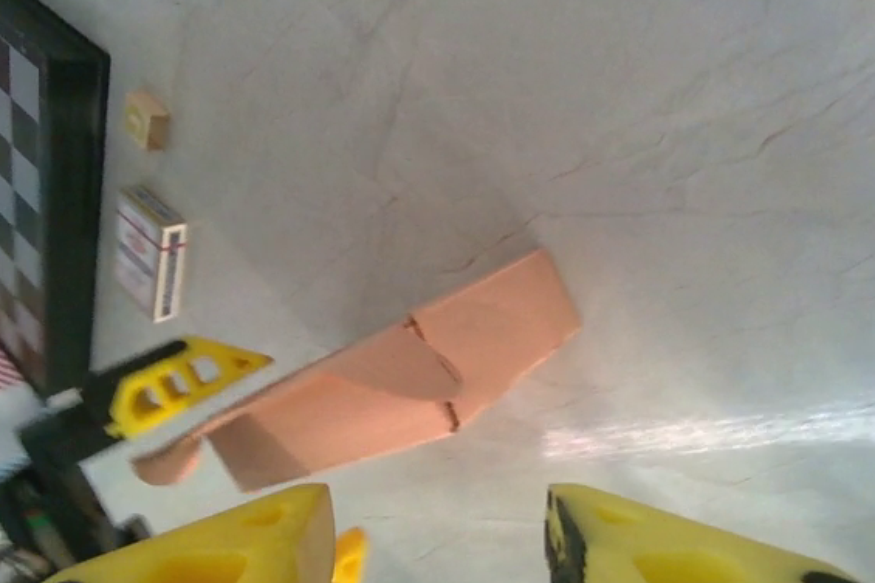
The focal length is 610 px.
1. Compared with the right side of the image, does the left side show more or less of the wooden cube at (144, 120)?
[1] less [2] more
2
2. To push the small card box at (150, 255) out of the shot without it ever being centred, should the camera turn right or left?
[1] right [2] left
1
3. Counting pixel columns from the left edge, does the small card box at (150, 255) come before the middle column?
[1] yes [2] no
1
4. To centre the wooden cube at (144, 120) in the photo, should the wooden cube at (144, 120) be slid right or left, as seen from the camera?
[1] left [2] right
2
